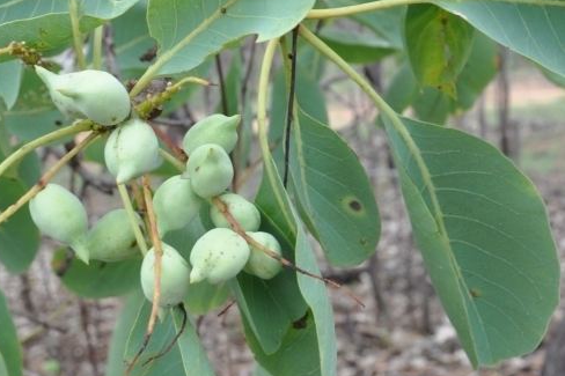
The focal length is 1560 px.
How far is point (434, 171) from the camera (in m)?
0.718
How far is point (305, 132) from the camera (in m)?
0.766
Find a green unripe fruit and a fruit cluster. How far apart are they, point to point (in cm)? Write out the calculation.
Green unripe fruit: pixel (88, 95), depth: about 59.2 cm
Fruit cluster: pixel (167, 199), depth: about 61.6 cm
Difference in the image plane: about 5.1 cm
Depth difference = 61.6 - 59.2 = 2.4 cm
Distance = sqrt(difference in the image plane^2 + depth difference^2) = sqrt(5.1^2 + 2.4^2) = 5.6 cm
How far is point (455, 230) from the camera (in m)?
0.712
